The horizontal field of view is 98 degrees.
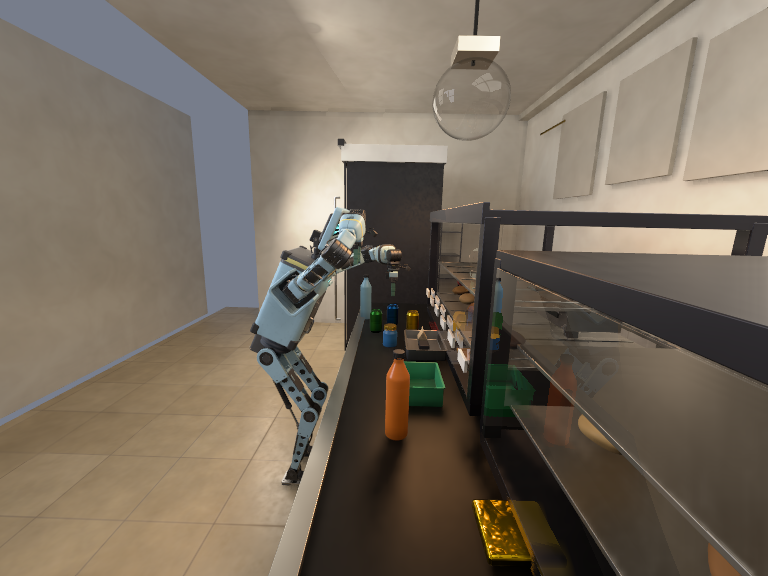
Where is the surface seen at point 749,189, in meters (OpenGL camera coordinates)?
(1.768, 0.477, -1.604)

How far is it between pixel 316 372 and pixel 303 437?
1.450m

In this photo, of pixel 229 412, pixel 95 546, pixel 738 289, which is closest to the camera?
pixel 738 289

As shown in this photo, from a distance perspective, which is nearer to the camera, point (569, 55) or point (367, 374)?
point (367, 374)

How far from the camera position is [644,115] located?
224.1cm

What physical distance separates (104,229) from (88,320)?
899 mm

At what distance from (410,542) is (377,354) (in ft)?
2.926

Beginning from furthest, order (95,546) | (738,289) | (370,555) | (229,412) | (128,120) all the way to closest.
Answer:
(128,120) → (229,412) → (95,546) → (370,555) → (738,289)

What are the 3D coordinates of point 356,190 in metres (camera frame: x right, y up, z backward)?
(-0.265, 0.939, -3.193)

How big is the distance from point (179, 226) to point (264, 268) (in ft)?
3.965

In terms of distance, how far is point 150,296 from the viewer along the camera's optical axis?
394.0 centimetres

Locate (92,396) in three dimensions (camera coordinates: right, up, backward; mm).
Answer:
(-2430, -904, -2764)

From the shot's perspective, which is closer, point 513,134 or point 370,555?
point 370,555

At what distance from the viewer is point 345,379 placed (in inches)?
48.24

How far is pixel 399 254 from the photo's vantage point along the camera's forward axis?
72.17 inches

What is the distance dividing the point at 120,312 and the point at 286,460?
2722 mm

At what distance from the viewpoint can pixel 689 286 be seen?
37.4 cm

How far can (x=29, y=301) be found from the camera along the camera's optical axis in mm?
2614

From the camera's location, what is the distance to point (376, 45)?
2634 millimetres

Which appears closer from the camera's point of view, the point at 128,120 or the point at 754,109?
the point at 754,109

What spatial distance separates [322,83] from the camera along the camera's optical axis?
340.0 cm

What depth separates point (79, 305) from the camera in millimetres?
3037

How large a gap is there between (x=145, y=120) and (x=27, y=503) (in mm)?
3768
